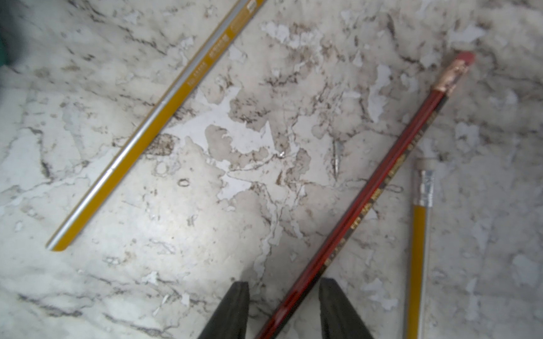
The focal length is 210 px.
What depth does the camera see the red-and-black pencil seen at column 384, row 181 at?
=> 9.1 cm
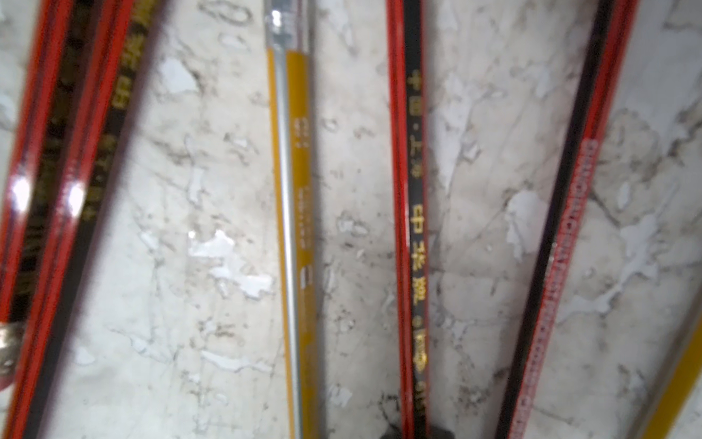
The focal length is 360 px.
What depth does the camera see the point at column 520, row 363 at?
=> 7.6 cm
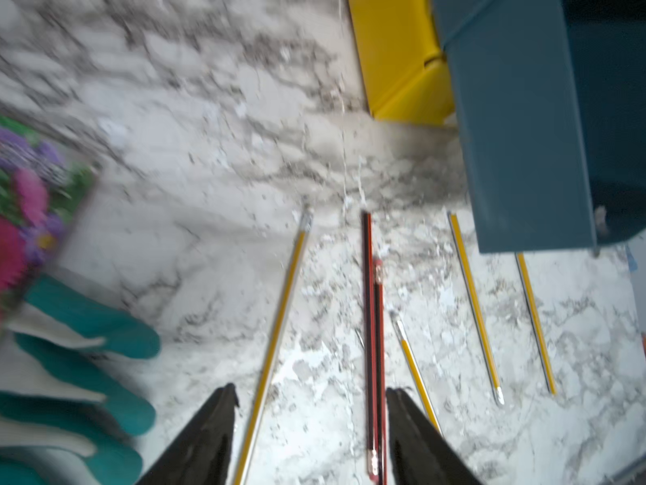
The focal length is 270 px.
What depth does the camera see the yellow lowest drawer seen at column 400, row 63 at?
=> 21.5 cm
